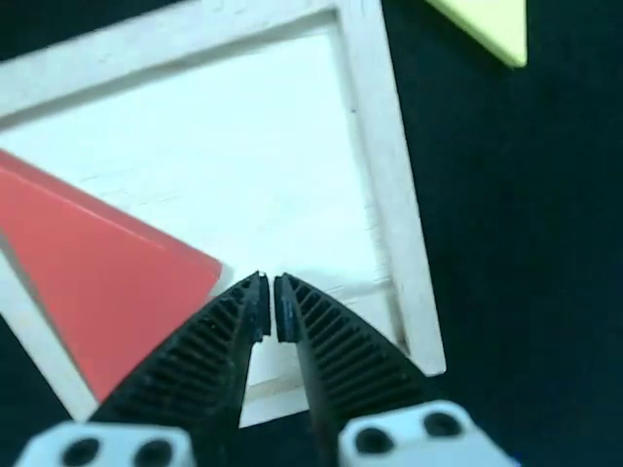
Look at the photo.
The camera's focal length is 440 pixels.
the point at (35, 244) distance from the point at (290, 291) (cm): 7.4
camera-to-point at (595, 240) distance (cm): 14.8
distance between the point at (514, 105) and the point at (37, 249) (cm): 14.3
